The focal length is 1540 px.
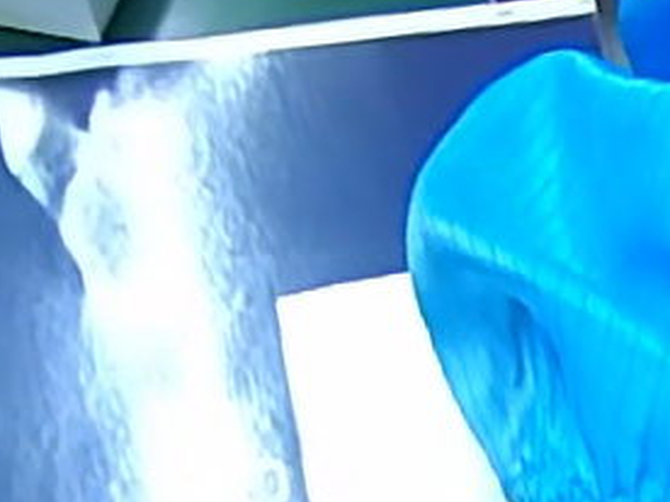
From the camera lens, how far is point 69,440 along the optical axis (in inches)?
16.89

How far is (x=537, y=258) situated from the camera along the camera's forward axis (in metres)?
0.288

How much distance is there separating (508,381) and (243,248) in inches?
6.04

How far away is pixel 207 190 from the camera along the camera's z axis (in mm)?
470

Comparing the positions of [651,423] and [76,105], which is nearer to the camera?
[651,423]

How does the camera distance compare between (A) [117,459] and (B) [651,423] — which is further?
(A) [117,459]

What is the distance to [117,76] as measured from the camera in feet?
1.621

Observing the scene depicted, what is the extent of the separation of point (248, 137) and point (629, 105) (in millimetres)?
207

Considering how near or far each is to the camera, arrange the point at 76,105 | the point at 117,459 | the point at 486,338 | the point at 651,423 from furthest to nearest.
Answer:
the point at 76,105 → the point at 117,459 → the point at 486,338 → the point at 651,423

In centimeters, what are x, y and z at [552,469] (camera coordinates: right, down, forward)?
(4.1, 4.1, 28.8)

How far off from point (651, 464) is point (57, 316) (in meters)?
0.226

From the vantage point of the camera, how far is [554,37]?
1.629 feet

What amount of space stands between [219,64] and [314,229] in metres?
0.069

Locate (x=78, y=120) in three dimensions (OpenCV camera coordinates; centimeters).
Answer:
(-8.0, -4.1, 48.3)

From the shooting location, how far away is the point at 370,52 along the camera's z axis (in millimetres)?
495

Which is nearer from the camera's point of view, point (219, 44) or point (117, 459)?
point (117, 459)

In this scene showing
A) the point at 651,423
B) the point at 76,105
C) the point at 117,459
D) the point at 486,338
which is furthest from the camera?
the point at 76,105

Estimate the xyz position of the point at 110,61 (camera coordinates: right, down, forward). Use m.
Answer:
(-0.072, -0.061, 0.495)

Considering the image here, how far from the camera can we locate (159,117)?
0.486 metres

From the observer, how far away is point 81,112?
1.591 feet

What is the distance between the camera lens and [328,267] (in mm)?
452

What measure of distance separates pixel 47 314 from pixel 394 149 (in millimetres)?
116
